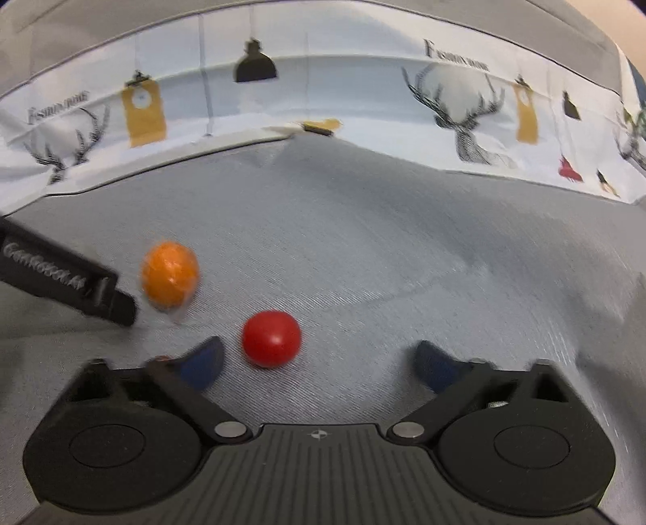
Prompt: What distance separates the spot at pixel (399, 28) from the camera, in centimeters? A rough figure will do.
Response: Depth: 31 cm.

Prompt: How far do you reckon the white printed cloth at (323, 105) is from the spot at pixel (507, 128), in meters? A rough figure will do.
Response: Around 0.31 m, point to point.

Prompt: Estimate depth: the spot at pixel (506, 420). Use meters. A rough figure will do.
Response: Maybe 0.05 m.

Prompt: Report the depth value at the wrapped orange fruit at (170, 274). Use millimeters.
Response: 153 mm or so.

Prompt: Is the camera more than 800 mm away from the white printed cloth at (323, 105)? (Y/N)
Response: N.

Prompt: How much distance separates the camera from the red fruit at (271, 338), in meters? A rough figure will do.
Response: About 0.13 m.

